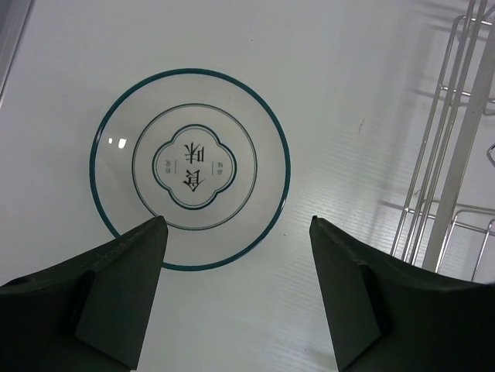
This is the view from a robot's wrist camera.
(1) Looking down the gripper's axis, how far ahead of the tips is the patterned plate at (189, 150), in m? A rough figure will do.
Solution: 0.13 m.
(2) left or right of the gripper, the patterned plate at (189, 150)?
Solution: Left for the patterned plate at (189, 150).
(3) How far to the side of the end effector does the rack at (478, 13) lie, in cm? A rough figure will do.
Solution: Approximately 22 cm to the right.
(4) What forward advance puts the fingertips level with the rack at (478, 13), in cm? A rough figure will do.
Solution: Looks like 22 cm.
